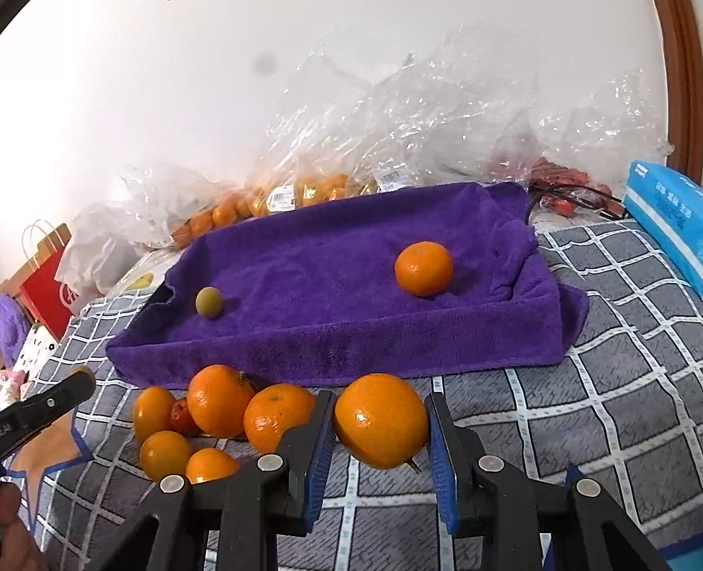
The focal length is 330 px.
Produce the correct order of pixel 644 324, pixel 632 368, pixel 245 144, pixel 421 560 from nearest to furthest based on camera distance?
pixel 421 560 → pixel 632 368 → pixel 644 324 → pixel 245 144

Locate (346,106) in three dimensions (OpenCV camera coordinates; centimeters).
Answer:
(-1.1, -24.6, 40.3)

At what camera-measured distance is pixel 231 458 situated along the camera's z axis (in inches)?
5.54

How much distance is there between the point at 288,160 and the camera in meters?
0.44

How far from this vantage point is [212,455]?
5.42 inches

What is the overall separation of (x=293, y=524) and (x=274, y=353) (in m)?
0.13

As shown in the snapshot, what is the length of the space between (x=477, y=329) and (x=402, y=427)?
0.09m

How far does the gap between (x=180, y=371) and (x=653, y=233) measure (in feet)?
1.34

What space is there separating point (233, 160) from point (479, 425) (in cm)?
55.4

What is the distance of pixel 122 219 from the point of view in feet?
1.29

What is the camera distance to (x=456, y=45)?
221 millimetres

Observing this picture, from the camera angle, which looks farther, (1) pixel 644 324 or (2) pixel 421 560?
(1) pixel 644 324

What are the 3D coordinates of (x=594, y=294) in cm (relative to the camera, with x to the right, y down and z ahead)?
(16.1, 0.2, 17.6)

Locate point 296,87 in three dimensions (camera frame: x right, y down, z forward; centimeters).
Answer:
(-7.7, -26.4, 37.8)

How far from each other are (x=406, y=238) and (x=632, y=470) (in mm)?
260

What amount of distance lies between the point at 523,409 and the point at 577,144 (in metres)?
0.37

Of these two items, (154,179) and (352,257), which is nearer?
(352,257)

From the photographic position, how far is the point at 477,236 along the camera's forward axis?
265 mm

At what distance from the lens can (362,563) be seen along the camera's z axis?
96 millimetres

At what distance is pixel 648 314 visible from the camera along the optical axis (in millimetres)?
152

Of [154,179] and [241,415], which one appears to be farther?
[154,179]

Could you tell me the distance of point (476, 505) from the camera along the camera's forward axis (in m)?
0.06

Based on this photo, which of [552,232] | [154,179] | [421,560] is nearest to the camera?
[421,560]
